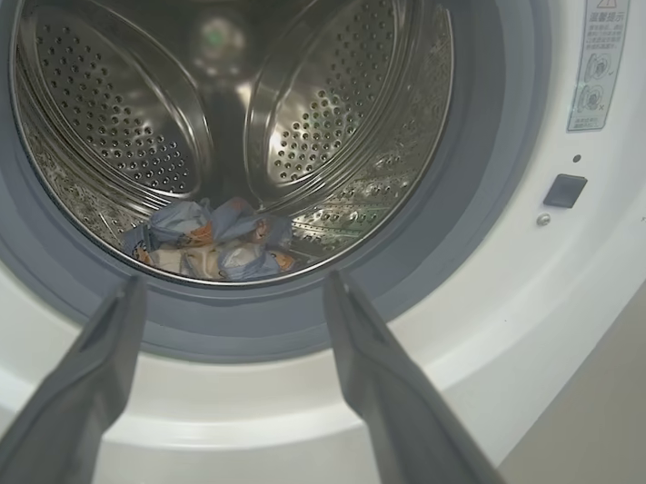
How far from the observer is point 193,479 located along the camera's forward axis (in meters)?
0.373

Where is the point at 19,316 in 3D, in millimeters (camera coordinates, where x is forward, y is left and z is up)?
(260, 192, -49)

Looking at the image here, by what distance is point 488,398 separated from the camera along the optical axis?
394mm

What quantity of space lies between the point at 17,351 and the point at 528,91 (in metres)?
0.351

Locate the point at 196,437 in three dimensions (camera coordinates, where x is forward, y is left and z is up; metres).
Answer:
(0.348, 0.098, -0.153)

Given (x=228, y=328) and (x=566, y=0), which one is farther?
(x=228, y=328)

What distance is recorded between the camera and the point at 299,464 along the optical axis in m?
0.391

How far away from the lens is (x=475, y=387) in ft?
1.250

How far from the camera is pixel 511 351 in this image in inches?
14.30

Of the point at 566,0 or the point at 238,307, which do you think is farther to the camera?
the point at 238,307

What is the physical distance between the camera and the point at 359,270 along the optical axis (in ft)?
1.144

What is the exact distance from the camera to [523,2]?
0.221 metres

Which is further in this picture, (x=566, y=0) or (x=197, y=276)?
(x=197, y=276)

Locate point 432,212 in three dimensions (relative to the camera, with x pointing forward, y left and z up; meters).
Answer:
(0.319, -0.073, 0.020)

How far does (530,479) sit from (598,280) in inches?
17.26

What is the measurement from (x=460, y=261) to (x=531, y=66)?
0.130m

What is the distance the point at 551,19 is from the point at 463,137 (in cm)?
8.0

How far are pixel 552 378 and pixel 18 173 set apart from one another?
42.2 centimetres

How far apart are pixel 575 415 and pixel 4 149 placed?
2.810 ft

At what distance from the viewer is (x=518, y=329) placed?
35.5 centimetres

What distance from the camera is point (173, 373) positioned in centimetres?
32.4
